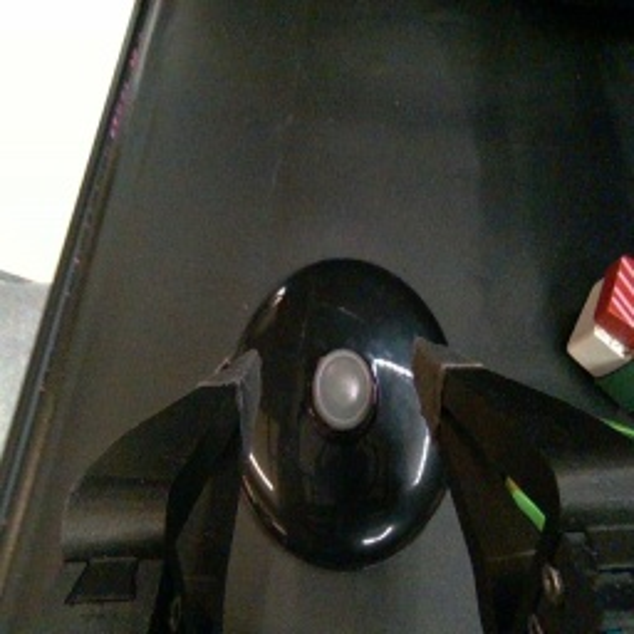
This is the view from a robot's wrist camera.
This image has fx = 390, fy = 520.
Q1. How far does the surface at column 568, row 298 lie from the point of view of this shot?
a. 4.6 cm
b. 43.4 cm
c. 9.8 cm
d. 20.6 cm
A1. d

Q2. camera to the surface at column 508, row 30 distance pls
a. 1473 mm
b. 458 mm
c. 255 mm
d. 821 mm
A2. c

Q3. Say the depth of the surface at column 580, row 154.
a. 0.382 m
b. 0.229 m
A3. b

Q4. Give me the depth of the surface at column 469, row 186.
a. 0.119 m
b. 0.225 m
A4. b

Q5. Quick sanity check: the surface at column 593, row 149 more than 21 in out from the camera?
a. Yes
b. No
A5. b

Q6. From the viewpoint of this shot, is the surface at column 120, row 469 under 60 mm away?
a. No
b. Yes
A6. a

